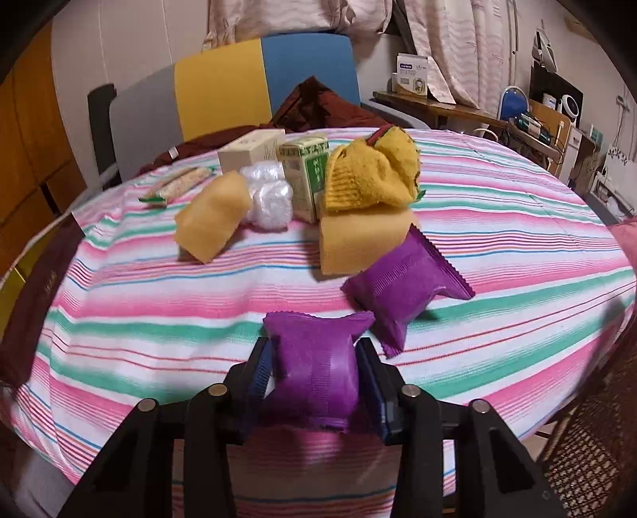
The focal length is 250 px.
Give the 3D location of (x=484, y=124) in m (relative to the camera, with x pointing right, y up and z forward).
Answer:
(0.812, 0.725, 0.767)

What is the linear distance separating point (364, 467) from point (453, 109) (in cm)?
112.6

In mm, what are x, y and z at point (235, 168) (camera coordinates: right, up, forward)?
(-98, 139, 277)

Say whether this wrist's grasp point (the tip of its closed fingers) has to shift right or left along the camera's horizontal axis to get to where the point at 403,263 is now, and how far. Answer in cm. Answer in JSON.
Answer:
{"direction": "right", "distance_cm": 4.6}

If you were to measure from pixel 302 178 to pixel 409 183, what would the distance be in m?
0.085

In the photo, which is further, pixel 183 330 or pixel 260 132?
pixel 260 132

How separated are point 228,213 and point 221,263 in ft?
0.132

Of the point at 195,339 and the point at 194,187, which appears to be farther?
the point at 194,187

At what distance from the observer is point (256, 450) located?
94mm

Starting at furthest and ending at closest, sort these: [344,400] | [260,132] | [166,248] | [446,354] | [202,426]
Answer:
[260,132]
[166,248]
[446,354]
[344,400]
[202,426]

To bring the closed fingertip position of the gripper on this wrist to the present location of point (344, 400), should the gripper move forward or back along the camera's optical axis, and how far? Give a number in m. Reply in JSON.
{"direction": "back", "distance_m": 0.040}

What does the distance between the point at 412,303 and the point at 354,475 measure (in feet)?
0.296

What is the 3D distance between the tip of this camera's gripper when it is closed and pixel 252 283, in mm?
67

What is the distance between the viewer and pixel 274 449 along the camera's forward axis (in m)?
0.094

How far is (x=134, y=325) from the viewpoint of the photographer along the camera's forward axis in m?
0.147

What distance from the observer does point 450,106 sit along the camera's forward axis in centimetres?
73.3

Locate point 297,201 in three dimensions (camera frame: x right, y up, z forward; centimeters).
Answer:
(-1.4, 6.7, 20.8)

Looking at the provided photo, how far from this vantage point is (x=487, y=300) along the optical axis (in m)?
0.139

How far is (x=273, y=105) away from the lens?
2.559 ft

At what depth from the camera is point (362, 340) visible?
107 millimetres

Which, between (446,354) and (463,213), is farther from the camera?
(463,213)

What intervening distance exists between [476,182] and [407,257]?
26.5 centimetres

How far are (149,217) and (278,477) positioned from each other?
0.314m

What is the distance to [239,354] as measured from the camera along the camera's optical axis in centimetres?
13.1

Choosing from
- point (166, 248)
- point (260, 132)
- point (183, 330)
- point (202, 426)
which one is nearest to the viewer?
point (202, 426)

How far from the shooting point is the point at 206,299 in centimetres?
16.1

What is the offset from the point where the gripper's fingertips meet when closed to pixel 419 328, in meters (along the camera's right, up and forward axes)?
(0.061, 0.007, 0.003)
